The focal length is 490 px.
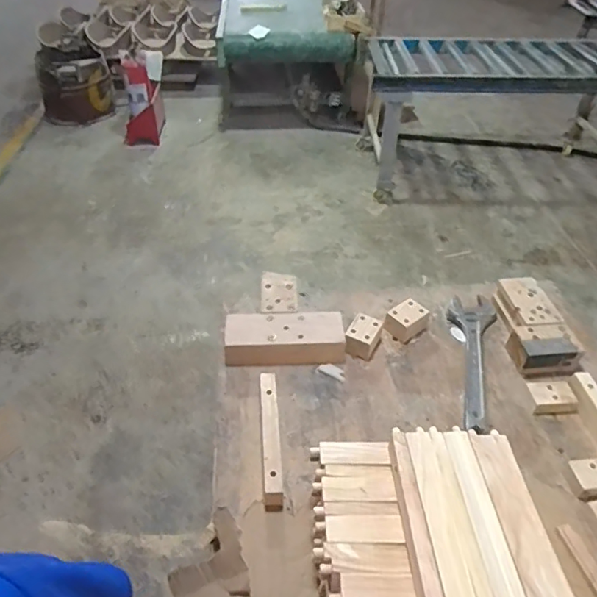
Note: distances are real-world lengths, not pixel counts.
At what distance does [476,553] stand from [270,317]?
54.5 cm

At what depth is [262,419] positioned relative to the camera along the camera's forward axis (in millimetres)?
816

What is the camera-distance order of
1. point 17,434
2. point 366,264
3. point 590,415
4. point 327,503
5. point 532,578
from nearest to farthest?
point 532,578
point 327,503
point 590,415
point 17,434
point 366,264

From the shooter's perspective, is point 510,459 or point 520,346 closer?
point 510,459

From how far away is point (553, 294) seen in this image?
1141mm

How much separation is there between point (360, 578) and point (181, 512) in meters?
1.172

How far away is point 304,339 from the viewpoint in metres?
0.947

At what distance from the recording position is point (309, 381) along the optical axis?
3.097 ft

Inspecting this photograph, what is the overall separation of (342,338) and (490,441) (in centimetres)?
34.5

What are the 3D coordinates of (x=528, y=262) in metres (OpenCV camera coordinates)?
(1.116, -0.176, 2.446)

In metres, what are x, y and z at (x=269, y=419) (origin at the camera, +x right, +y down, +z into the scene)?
(-0.048, 0.200, 0.816)

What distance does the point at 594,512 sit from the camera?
75.2cm

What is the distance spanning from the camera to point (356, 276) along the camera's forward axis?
2.419m

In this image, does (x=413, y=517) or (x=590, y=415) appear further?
(x=590, y=415)

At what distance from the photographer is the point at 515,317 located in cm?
101.4

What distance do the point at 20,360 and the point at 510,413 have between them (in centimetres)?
182.1

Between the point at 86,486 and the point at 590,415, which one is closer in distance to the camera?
the point at 590,415

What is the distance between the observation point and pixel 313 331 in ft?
3.145

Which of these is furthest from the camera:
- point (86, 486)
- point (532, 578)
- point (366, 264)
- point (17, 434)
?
point (366, 264)

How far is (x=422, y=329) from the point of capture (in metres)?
1.054

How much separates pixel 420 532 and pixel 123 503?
123.2cm

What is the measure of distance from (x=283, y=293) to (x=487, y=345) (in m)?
0.426

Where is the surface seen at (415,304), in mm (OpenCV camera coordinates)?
(242, 12, 1039)
